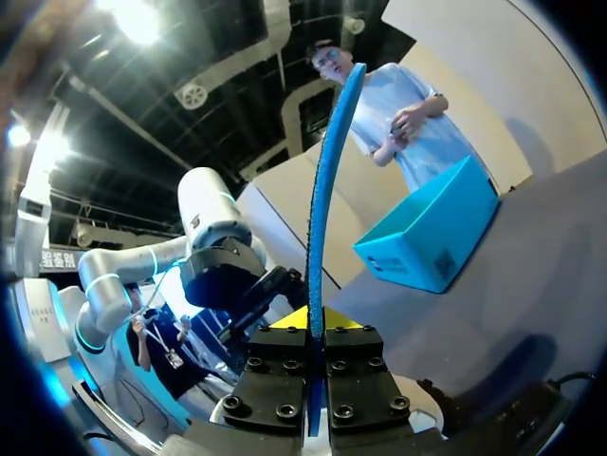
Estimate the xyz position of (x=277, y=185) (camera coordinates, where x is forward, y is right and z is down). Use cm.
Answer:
(192.4, -39.6, -47.8)

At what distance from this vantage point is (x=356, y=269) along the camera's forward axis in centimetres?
186.7

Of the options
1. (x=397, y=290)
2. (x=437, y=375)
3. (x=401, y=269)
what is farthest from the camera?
(x=397, y=290)

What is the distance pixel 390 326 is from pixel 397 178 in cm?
207.1

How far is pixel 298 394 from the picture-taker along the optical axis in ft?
0.155

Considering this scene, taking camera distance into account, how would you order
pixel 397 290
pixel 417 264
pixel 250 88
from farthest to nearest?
pixel 250 88 > pixel 397 290 > pixel 417 264

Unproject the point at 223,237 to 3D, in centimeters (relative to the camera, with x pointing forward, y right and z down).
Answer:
(23.9, -12.1, 0.5)

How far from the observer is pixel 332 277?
1.796 m

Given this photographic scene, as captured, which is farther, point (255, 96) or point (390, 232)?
point (255, 96)

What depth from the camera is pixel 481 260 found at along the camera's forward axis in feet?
0.890

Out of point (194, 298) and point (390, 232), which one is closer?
point (194, 298)

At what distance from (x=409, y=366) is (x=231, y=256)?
273 millimetres

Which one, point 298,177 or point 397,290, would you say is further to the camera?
point 298,177

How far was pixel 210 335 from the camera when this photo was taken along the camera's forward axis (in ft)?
5.604

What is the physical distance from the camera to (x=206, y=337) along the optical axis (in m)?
1.782

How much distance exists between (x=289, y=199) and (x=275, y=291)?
176.8 cm

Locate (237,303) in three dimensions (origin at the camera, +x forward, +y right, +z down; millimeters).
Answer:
(202, -89, 78)

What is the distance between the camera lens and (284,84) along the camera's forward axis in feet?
10.918

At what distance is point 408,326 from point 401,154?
2.592ft

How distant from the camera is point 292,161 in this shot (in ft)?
6.780

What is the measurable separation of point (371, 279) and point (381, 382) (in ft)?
2.175

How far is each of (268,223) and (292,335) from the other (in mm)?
1886

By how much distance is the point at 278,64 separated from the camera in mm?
2789
